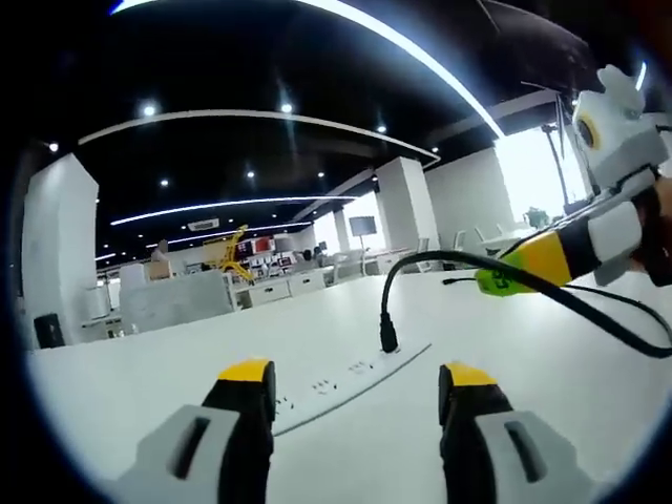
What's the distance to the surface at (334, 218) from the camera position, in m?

6.356 m

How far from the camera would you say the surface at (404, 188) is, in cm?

404.7 cm

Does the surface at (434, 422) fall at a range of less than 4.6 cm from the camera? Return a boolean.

False

